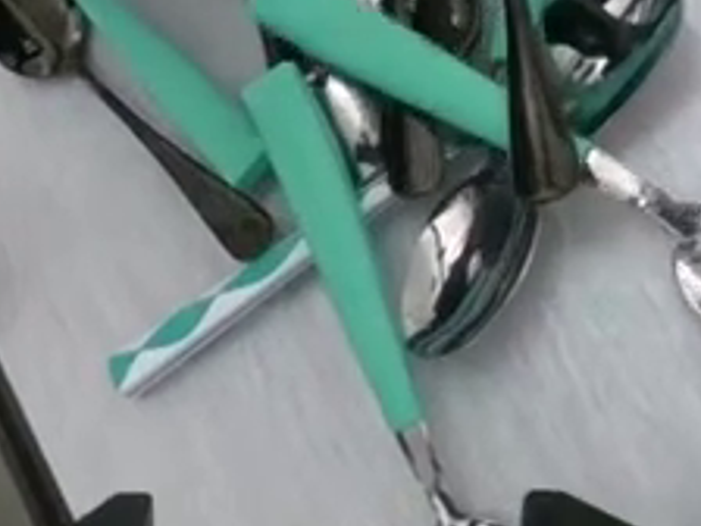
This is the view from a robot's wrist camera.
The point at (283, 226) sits 0.316 m from the camera.
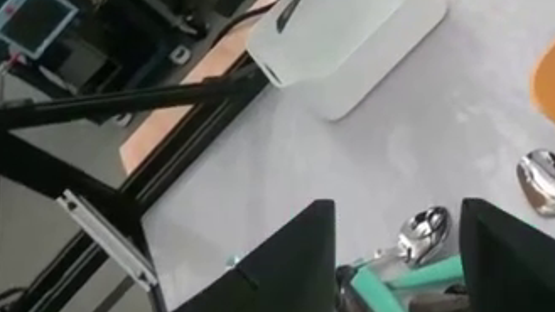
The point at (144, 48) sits 2.849 m from the camera.
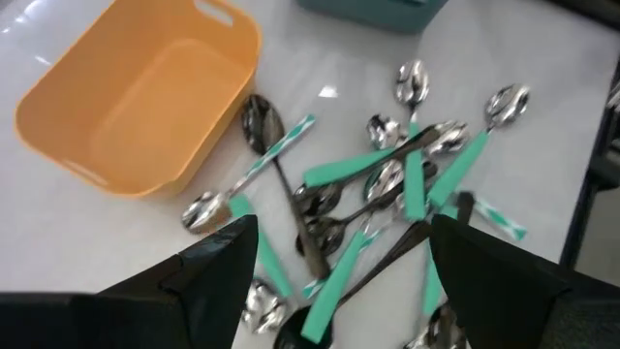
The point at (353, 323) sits 0.303 m from the camera.
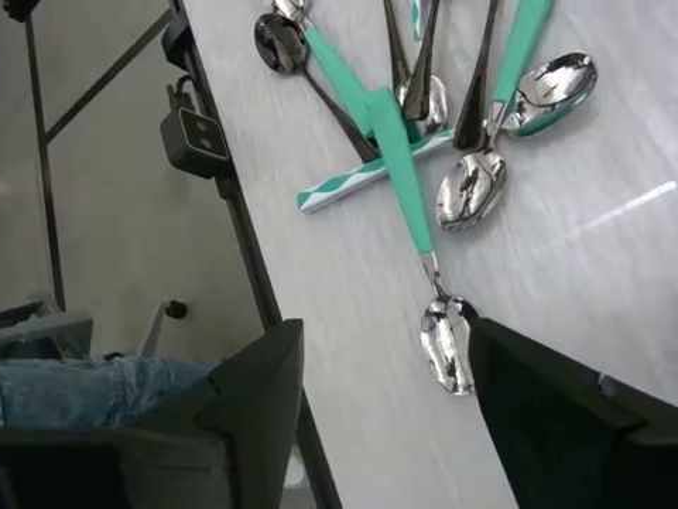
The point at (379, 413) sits 0.294 m from the camera.
